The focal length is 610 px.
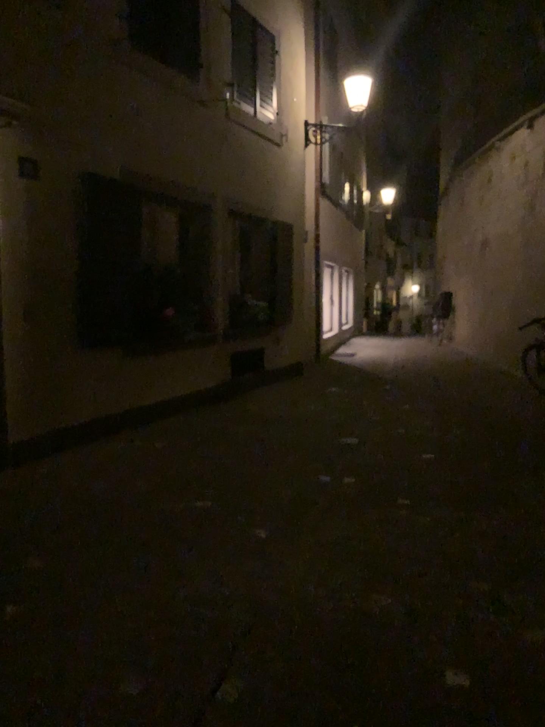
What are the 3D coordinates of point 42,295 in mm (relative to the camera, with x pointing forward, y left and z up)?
(4949, 1851, 487)

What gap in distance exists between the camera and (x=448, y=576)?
124 inches

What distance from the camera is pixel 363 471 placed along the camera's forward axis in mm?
4965

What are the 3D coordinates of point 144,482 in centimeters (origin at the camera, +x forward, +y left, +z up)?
(445, 92, -93)

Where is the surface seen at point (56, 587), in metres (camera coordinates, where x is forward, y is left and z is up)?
(2.99, 1.05, -1.14)

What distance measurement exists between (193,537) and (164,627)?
36.7 inches

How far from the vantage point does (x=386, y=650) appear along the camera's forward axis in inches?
100

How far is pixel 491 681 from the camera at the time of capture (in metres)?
2.31

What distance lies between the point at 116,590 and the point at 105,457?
2.05 meters

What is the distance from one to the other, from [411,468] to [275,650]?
105 inches

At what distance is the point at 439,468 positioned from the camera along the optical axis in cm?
493

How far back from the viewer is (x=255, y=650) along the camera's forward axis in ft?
8.46

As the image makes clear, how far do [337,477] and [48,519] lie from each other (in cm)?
219

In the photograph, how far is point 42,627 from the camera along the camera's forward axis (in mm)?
2670

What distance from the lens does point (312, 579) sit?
125 inches

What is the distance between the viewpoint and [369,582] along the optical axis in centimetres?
312

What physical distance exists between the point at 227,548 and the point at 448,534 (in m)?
1.33
